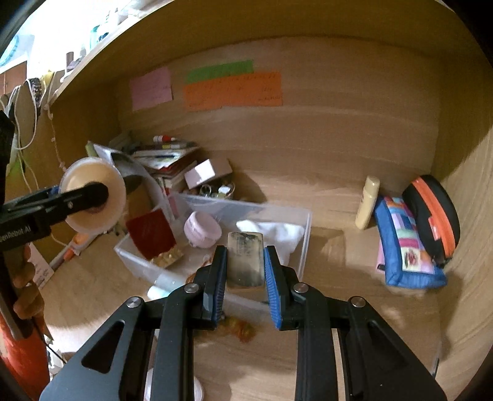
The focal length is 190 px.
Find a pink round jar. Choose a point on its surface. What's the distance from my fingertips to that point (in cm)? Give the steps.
Where the fingertips would meet: pixel (244, 258), depth ~ 12.9 cm
Pink round jar: pixel (202, 230), depth ~ 28.7 cm
Forward = object depth - fingertip depth = 28.7 - 12.9 = 15.8 cm
Right of the fingertips ~ -6.4 cm
Down from the fingertips ~ 0.1 cm
Total distance = sqrt(forward**2 + right**2 + down**2) = sqrt(15.8**2 + (-6.4)**2 + 0.1**2) = 17.0 cm
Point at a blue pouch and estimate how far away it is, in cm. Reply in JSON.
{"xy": [404, 246], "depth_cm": 19.0}
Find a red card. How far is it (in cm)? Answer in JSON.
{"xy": [151, 234], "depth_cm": 28.1}
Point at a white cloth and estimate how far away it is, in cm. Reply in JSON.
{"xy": [274, 231], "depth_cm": 26.7}
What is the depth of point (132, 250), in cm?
25.7
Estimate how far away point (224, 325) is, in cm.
20.5
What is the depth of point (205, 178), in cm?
35.1
